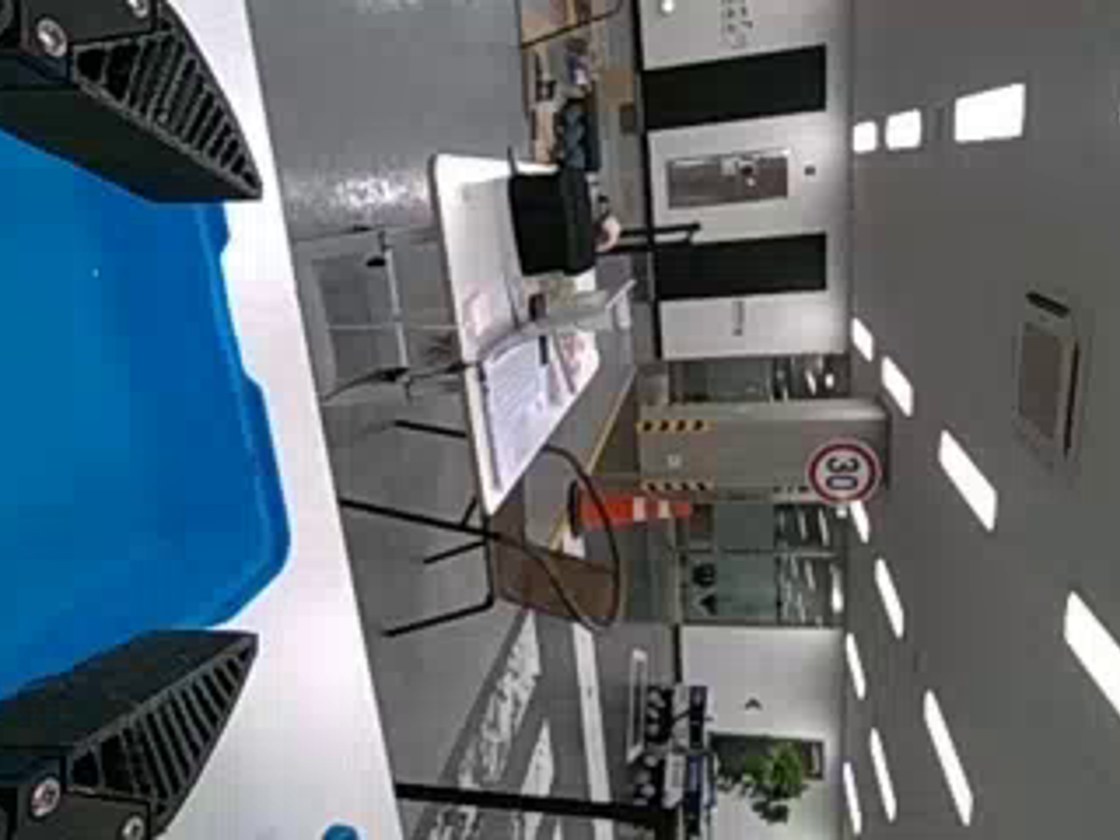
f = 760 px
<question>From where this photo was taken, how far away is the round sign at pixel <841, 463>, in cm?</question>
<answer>~487 cm</answer>
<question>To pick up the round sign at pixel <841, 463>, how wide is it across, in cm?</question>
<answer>~44 cm</answer>
